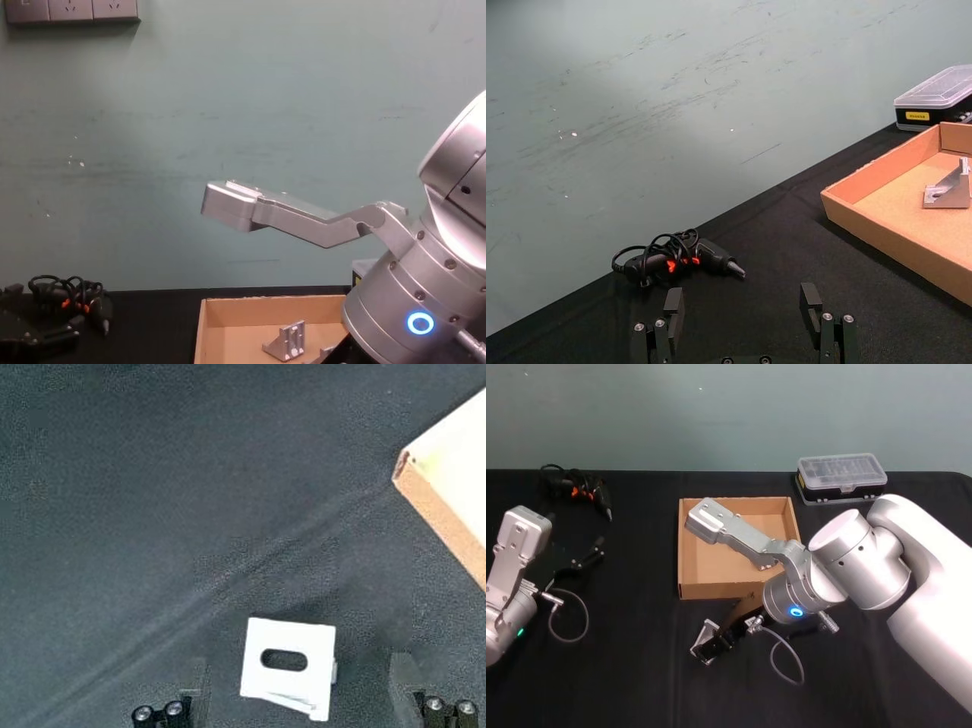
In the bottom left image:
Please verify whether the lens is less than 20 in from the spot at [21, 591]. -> yes
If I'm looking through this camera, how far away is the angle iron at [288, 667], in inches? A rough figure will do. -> around 8 in
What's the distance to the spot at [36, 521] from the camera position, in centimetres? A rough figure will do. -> around 25 cm
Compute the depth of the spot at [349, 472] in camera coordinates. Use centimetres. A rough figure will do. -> around 22 cm
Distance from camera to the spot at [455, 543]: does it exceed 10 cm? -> yes
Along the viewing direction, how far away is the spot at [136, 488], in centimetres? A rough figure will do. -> around 24 cm
